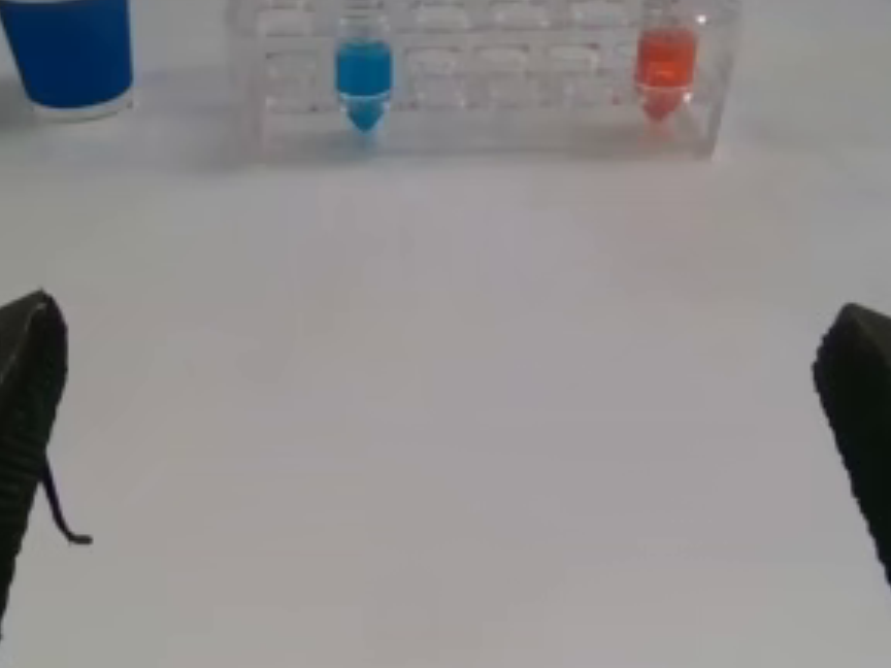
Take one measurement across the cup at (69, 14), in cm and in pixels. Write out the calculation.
Actual span ≈ 6.3 cm
Endpoints: (1, 18), (128, 12)
Span in pixels = √((128 - 1)² + (18 - 12)²) = 127 px
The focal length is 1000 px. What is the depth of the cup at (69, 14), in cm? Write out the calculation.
Distance = focal length × actual span / span in pixels = 1000 × 6.3 / 127 = 49.6 cm
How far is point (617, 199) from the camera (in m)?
0.467
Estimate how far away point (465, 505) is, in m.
0.327
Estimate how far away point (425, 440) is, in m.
0.349
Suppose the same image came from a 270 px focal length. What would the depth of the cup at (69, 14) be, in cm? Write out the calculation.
Distance = focal length × actual span / span in pixels = 270 × 6.3 / 127 = 13.4 cm
